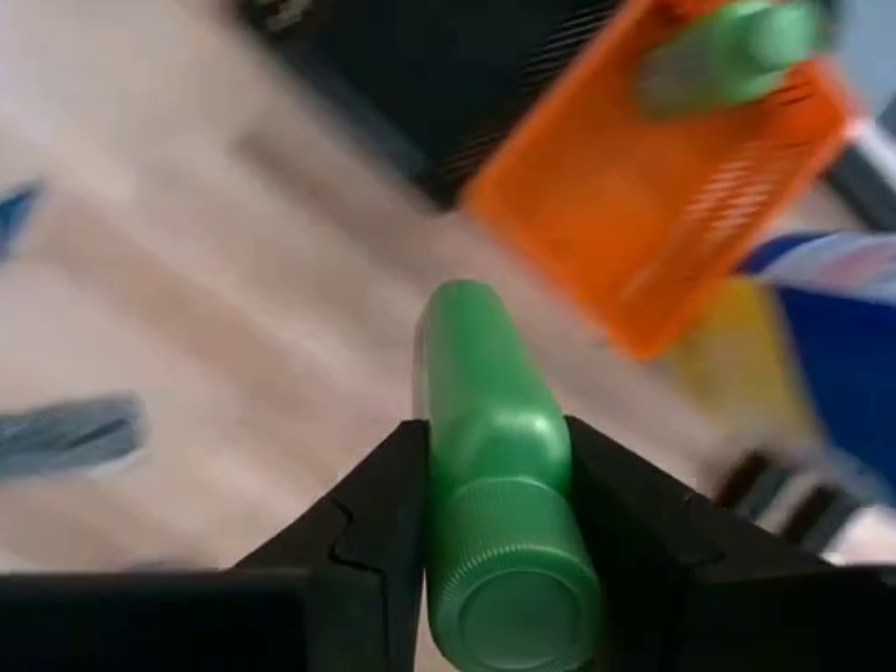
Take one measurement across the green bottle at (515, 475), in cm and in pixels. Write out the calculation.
True size ≈ 2.1 cm
Endpoints: (430, 480), (570, 473)
Apparent size = sqrt((570 - 430)^2 + (480 - 473)^2) = 140 px
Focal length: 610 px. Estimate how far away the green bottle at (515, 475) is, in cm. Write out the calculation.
Distance = focal length * true size / apparent size = 610 * 2.1 / 140 = 9.2 cm
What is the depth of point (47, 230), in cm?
26.5
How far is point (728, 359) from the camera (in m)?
0.281
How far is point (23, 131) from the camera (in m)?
0.254
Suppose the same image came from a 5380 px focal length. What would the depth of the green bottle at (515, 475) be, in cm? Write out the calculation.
Distance = focal length * true size / apparent size = 5380 * 2.1 / 140 = 80.7 cm
